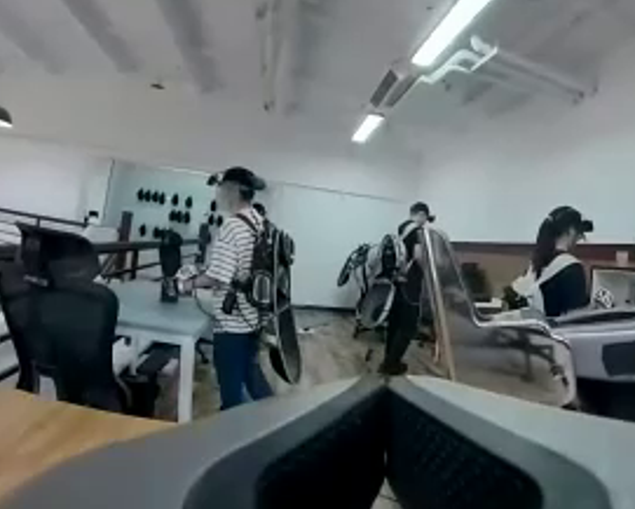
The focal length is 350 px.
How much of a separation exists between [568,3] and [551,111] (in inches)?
50.53

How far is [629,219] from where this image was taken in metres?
2.087

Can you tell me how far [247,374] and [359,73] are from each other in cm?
386.5

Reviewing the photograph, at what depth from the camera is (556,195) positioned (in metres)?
2.907

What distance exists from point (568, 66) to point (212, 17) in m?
3.924

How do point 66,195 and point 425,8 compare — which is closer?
point 425,8

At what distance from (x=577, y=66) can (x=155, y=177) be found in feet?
20.244

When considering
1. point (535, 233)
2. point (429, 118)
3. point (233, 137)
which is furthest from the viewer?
point (233, 137)

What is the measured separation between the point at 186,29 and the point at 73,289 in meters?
4.109

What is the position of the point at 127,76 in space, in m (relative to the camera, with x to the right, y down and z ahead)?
(-3.310, -2.901, 5.318)

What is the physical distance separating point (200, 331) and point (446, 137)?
4.994 m

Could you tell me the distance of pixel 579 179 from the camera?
102.77 inches

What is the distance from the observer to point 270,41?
11.637ft

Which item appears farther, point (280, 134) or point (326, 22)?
point (280, 134)

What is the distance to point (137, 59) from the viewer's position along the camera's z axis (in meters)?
4.911

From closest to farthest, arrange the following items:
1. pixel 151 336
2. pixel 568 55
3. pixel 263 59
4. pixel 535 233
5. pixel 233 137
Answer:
pixel 151 336
pixel 568 55
pixel 535 233
pixel 263 59
pixel 233 137

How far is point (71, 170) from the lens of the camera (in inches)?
211.67

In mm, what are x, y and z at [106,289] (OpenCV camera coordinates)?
(-674, 123, 1086)

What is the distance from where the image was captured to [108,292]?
3.561ft

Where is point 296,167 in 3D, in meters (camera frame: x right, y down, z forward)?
(-0.360, -1.397, 5.644)

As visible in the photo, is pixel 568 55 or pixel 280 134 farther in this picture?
pixel 280 134

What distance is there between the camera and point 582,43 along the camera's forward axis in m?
2.217

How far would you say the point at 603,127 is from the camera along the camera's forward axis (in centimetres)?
230.7
